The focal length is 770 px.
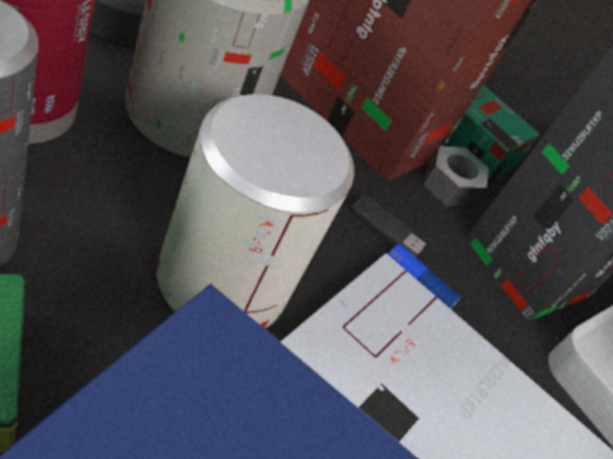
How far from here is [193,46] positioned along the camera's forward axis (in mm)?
420

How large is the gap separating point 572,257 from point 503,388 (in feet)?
0.294

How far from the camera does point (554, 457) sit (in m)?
0.412

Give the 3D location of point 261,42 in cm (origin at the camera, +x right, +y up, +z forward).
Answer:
(-2.4, 10.2, 42.2)

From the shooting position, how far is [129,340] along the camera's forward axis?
0.388 m

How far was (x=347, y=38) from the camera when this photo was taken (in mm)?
513

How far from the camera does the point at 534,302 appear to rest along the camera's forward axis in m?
0.485

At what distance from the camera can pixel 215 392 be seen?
0.285 metres

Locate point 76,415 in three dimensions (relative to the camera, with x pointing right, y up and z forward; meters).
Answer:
(-0.078, -0.063, 0.262)

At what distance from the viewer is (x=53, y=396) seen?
356mm

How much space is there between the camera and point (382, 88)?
0.507 meters

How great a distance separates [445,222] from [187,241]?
220 millimetres

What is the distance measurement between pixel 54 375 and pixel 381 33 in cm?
28.6

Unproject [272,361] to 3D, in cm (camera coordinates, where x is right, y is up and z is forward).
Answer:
(-1.3, -5.2, 30.3)

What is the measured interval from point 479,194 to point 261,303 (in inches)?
8.58

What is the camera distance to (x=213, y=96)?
1.452ft
